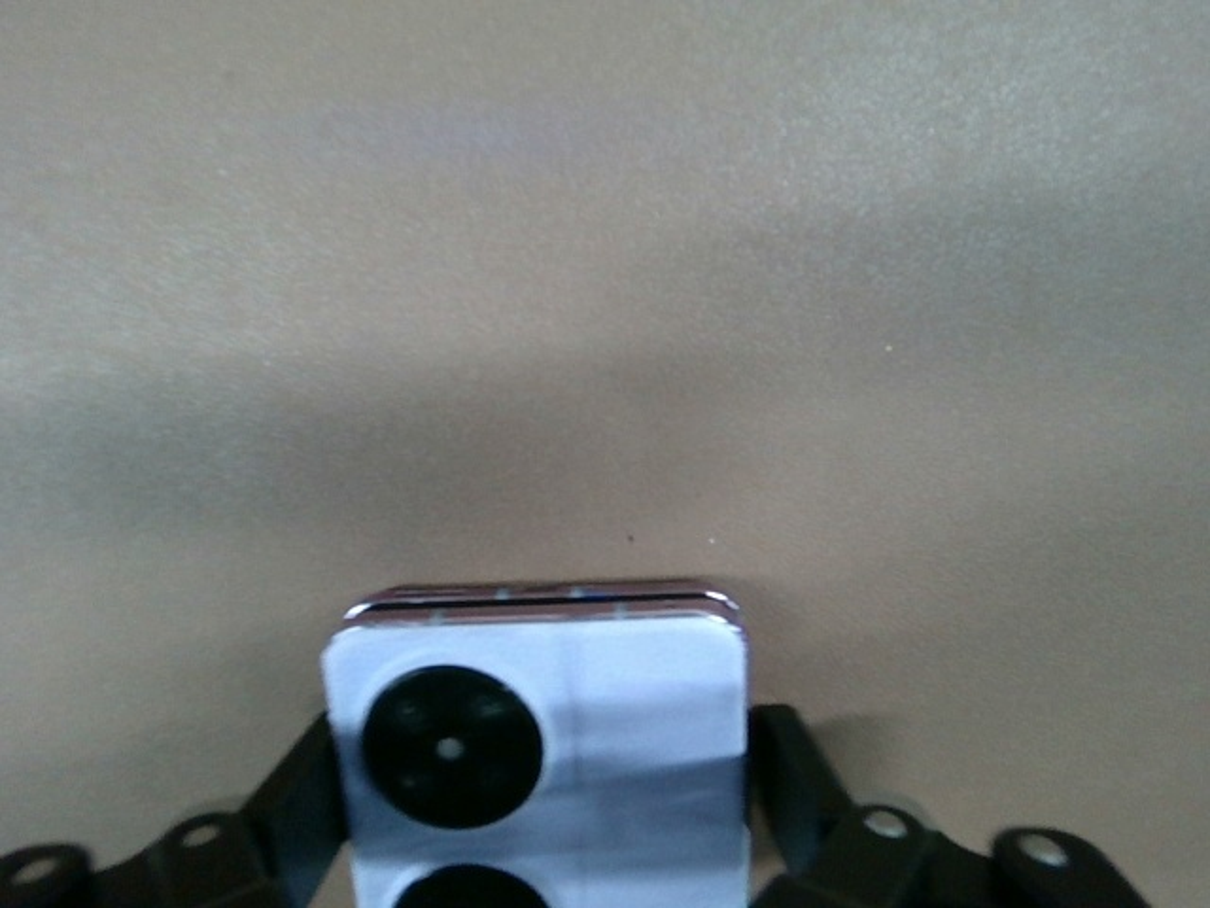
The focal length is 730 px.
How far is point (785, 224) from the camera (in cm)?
11.9
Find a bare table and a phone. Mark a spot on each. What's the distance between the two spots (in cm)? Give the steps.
Bare table: pixel (605, 286), depth ≈ 12.2 cm
Phone: pixel (541, 738), depth ≈ 12.4 cm
Offset in the image plane ≈ 7.7 cm
Depth offset = 12.4 - 12.2 = 0.2 cm
Distance = √(offset in the image plane² + depth offset²) = √(7.7² + 0.2²) = 7.7 cm
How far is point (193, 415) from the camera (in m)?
0.128
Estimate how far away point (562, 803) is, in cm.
12.7
